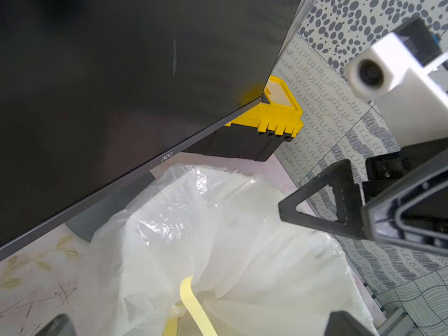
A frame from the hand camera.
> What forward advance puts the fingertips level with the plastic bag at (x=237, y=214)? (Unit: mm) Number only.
182
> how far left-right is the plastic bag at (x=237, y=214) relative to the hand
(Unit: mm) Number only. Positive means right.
39
